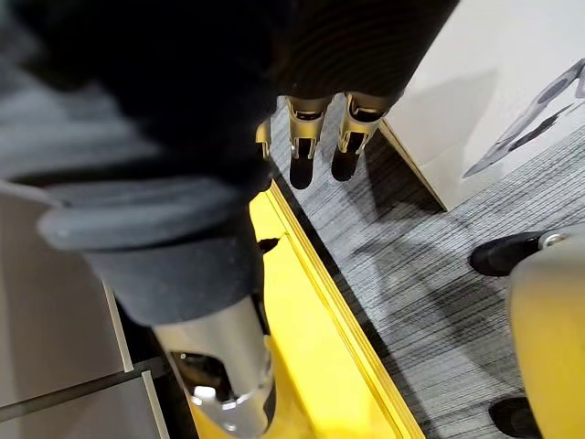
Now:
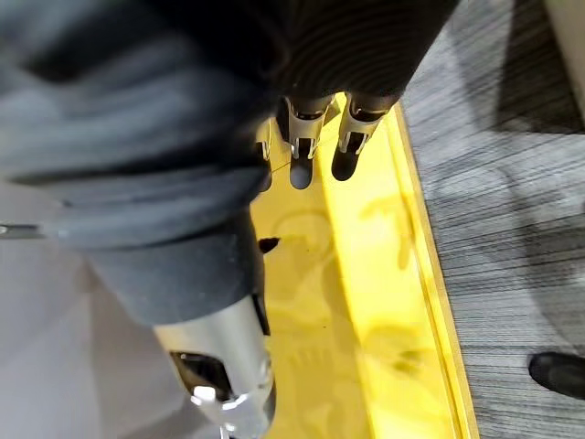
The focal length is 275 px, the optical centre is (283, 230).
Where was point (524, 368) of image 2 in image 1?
[491, 425]
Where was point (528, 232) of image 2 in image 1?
[438, 295]
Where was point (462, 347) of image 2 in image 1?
[433, 420]
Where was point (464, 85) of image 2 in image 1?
[347, 192]
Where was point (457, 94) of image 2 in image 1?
[345, 199]
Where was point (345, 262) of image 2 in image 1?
[293, 374]
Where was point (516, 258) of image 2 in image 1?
[438, 320]
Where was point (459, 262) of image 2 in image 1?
[398, 336]
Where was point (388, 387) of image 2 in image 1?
out of view
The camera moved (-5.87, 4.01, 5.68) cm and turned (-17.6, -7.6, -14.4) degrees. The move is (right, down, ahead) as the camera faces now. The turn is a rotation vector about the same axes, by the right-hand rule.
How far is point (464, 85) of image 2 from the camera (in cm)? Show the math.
Same point in image 1: (347, 192)
Lens distortion: small
Corrected for the turn = (347, 192) rotated by (17.6, 7.6, 14.4) degrees = (415, 121)
Parallax in x = 415 - 464 = -49 px
Pixels from centre = 415 - 283 = 132 px
Depth = (focal length × move right - pixels from centre × move ahead) / parallax = (275 × (-5.87) - 132 × 5.68) / (-49) = (-1614.25 - 749.76) / (-49) = -2364.01 / (-49) = 48.2 cm
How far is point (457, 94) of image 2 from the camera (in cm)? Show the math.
Same point in image 1: (345, 199)
Lens distortion: small
Corrected for the turn = (345, 199) rotated by (17.6, 7.6, 14.4) degrees = (409, 129)
Parallax in x = 409 - 457 = -48 px
Pixels from centre = 409 - 283 = 126 px
Depth = (focal length × move right - pixels from centre × move ahead) / parallax = (275 × (-5.87) - 126 × 5.68) / (-48) = (-1614.25 - 715.68) / (-48) = -2329.93 / (-48) = 48.5 cm
